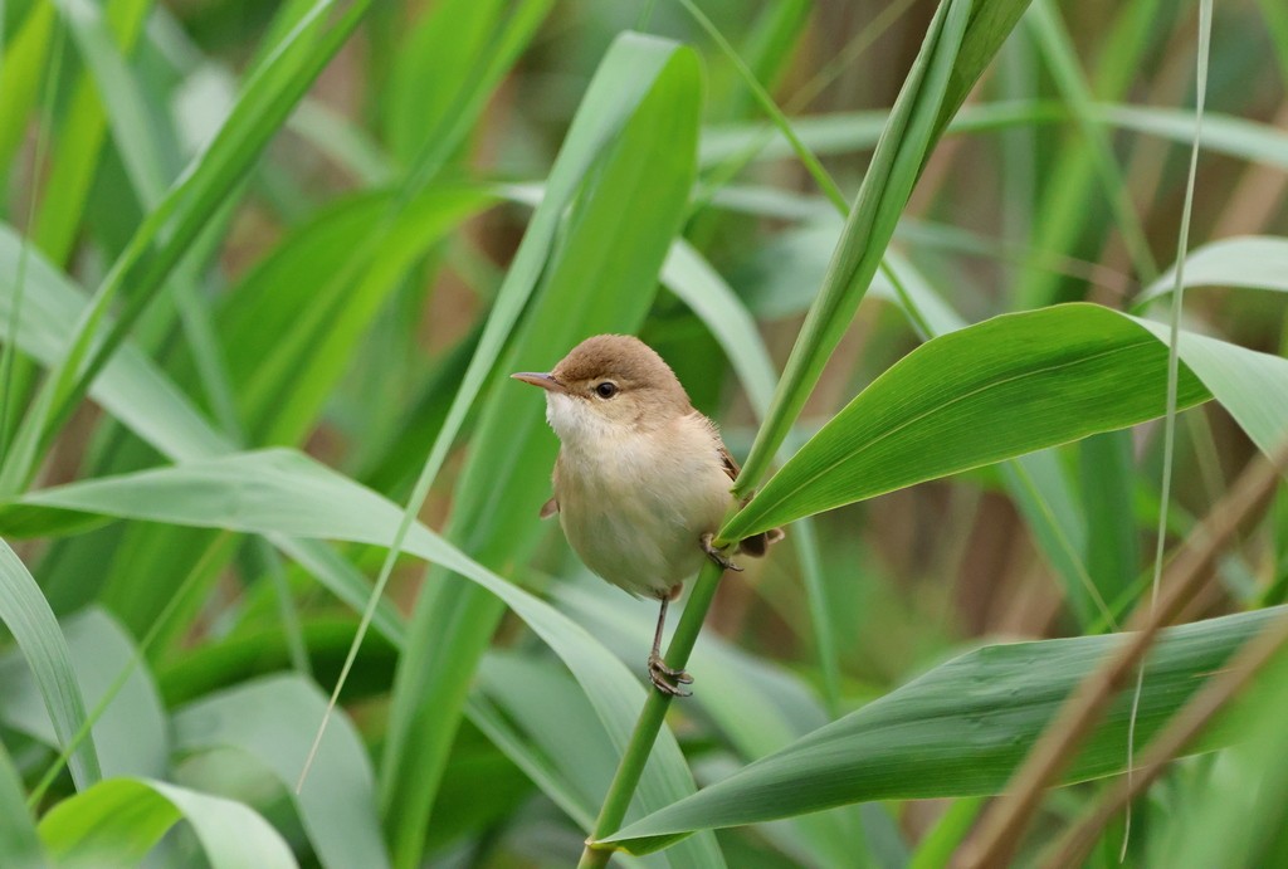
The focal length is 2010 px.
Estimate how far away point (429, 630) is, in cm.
45.3
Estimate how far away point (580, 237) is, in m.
0.456
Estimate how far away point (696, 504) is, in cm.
46.1
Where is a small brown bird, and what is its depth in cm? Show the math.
Location: (638, 477)
Endpoints: (594, 337), (687, 696)
Span in pixels = √((687 − 594)² + (696 − 337)²) = 371 px
Real span ≈ 8.7 cm
Depth = focal length × real span / span in pixels = 2010 × 8.7 / 371 = 47.1 cm
